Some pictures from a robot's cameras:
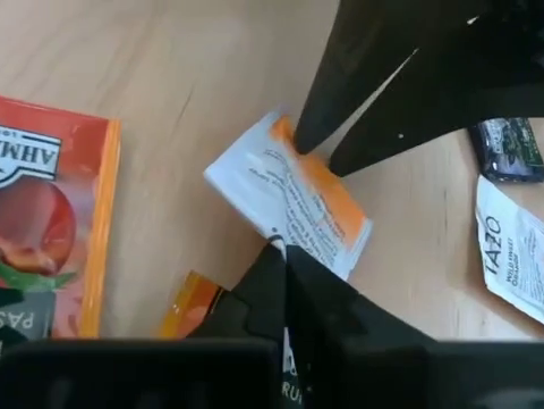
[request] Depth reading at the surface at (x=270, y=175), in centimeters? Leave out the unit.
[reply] 12.5
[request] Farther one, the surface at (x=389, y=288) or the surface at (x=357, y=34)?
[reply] surface at (x=389, y=288)
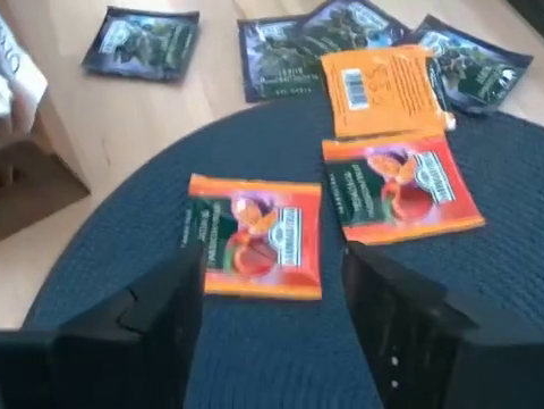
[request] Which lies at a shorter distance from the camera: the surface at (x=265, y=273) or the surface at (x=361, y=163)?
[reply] surface at (x=265, y=273)
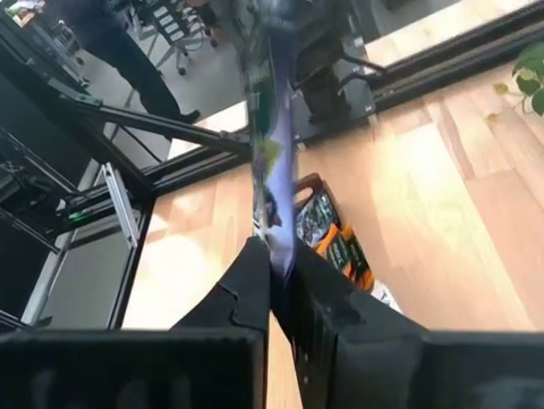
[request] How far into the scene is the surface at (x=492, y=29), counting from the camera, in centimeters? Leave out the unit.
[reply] 50.7
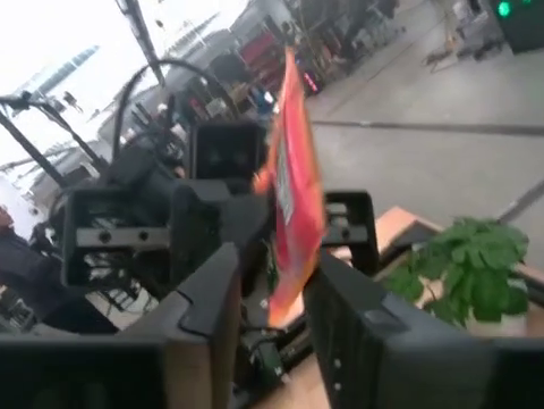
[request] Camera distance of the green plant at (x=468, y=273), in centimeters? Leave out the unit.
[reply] 36.2
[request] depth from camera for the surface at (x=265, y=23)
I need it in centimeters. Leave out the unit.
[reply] 467.1
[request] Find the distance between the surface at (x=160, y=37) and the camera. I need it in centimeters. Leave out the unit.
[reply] 439.5
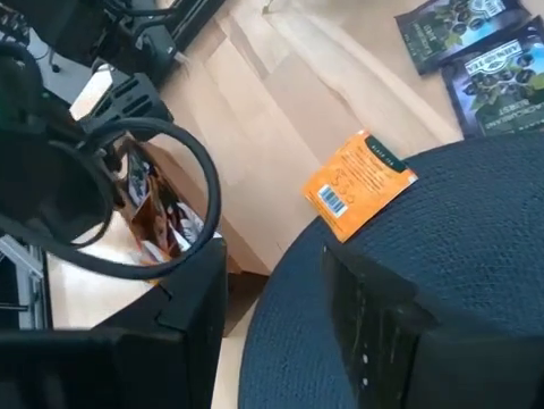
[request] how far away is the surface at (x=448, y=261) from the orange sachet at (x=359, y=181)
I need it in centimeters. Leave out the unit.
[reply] 8.7
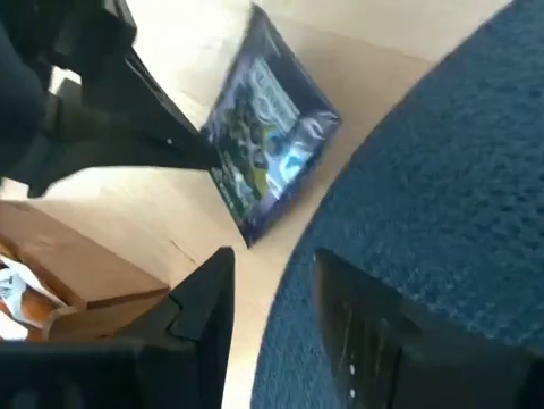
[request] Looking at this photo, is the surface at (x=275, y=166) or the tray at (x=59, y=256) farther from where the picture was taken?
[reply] tray at (x=59, y=256)
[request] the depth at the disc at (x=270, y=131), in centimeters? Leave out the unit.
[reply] 15.4
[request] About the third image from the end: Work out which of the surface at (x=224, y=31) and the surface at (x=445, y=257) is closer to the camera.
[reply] surface at (x=445, y=257)
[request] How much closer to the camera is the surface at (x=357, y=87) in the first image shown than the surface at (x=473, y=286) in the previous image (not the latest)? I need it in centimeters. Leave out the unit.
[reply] 12.3
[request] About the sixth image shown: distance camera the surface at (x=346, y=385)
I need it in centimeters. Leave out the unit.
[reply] 8.3
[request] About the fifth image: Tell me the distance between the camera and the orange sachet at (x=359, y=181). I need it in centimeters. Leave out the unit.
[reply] 30.3
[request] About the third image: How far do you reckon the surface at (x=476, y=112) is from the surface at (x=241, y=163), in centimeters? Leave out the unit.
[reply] 33.5
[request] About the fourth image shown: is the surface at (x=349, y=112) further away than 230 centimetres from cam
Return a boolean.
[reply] True
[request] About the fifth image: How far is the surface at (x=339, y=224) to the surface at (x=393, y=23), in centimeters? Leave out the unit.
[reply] 18.5
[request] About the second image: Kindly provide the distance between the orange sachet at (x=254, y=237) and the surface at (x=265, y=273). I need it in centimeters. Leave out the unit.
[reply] 2.0
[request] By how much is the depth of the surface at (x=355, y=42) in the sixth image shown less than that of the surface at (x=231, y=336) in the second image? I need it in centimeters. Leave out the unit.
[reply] 4.8
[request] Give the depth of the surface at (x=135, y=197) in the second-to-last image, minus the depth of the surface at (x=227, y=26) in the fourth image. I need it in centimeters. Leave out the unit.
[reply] -416.8
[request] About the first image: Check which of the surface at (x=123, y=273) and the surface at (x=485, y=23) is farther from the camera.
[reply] surface at (x=485, y=23)
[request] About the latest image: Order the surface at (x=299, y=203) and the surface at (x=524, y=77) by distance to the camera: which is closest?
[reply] surface at (x=524, y=77)
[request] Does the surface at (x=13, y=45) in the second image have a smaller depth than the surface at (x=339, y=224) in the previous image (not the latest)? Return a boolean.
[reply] True
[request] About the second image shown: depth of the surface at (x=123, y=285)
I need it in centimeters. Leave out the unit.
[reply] 19.4
